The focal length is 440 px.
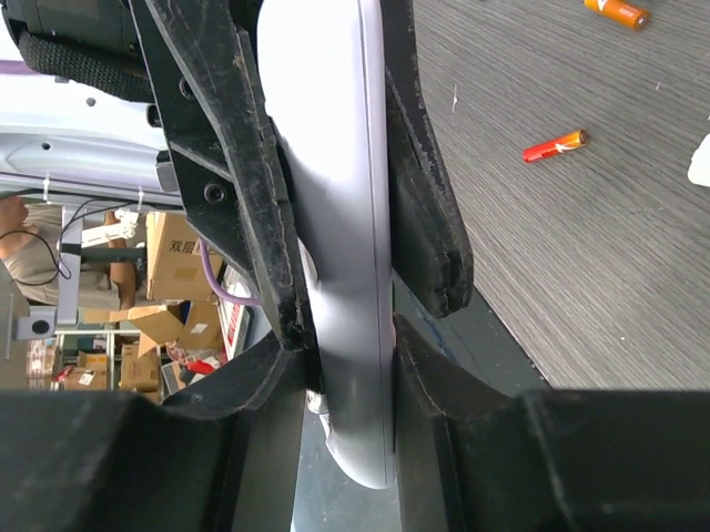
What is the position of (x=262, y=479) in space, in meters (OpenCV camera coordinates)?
(-0.015, 0.035, 0.070)

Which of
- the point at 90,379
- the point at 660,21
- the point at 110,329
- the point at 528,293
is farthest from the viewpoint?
the point at 110,329

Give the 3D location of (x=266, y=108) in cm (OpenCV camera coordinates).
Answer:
(-1.7, -3.0, 8.2)

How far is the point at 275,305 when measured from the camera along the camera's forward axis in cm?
7.2

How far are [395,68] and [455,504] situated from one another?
7.8 cm

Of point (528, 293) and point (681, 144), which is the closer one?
point (681, 144)

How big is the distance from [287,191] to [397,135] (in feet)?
0.077

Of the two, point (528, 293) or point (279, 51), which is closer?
point (279, 51)

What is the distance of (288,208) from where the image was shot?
0.076m

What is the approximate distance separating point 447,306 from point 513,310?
25.5 centimetres

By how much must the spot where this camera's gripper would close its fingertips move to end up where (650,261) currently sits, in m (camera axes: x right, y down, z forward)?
(0.165, -0.021, 0.088)

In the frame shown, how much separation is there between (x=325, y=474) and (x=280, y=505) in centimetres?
48.3

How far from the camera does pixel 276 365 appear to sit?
9.4 centimetres

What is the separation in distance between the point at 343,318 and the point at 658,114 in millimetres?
242

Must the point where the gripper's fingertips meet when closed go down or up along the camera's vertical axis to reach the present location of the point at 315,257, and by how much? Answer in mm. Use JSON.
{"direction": "up", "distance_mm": 20}

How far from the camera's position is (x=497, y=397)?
7.5cm

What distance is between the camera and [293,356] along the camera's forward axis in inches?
3.97

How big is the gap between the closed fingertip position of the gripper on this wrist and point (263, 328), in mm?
608

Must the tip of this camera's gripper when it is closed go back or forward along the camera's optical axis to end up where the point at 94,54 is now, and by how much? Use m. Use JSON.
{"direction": "forward", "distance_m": 0.024}

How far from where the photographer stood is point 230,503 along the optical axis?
2.39 inches

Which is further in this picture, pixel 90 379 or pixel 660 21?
pixel 90 379

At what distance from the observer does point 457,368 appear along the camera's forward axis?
93 millimetres

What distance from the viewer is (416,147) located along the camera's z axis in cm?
8.1

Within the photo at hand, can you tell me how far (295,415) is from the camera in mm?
105

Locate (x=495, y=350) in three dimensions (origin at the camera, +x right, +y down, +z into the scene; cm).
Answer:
(10.4, 6.4, 32.4)

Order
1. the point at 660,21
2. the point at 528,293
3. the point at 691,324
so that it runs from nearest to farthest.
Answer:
1. the point at 691,324
2. the point at 660,21
3. the point at 528,293

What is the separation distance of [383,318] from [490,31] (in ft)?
1.106
